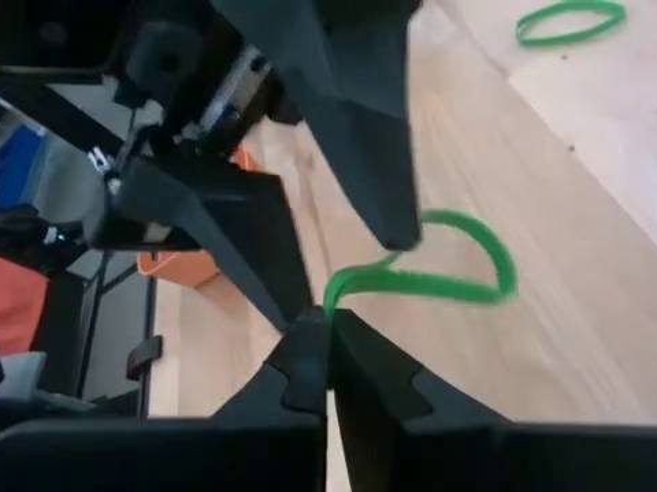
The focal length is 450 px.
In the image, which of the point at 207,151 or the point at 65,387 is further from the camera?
the point at 65,387

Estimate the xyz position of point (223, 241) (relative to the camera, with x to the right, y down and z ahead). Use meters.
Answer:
(-0.032, -0.001, 0.133)

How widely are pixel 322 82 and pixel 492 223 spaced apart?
0.763 feet

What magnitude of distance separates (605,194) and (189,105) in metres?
0.245

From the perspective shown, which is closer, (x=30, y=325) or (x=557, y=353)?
(x=557, y=353)

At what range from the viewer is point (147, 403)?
0.426 m

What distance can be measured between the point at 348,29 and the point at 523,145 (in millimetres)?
245

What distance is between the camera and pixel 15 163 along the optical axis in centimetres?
338.6

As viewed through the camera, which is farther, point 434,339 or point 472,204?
point 472,204

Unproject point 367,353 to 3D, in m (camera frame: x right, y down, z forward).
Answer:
(0.007, 0.019, 0.080)

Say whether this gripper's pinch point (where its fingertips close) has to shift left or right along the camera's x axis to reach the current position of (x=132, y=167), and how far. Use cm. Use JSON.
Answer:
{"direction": "left", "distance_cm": 6.6}

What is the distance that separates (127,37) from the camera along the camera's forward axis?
131 millimetres

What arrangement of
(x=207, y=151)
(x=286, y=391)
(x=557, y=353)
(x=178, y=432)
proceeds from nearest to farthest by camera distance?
(x=178, y=432) → (x=286, y=391) → (x=207, y=151) → (x=557, y=353)

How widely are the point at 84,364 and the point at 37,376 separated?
1.565 metres

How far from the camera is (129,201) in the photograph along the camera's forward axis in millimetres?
146

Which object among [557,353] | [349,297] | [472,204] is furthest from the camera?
[349,297]

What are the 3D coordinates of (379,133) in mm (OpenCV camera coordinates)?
(12, -27, 108)

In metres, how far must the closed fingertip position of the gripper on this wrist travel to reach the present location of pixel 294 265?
0.036

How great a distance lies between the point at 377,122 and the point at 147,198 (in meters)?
0.082

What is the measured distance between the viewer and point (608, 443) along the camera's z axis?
0.037m

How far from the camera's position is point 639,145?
27.6cm

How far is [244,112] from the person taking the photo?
5.90 inches

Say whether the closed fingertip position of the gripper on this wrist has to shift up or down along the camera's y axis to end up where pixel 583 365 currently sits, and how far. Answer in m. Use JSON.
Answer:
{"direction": "down", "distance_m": 0.043}

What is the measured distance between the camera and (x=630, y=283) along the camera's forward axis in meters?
0.245

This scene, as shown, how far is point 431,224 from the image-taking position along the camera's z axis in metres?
0.333

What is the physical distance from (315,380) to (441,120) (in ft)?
1.135

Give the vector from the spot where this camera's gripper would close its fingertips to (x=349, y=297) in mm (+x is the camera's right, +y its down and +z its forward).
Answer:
(14, 21, 237)
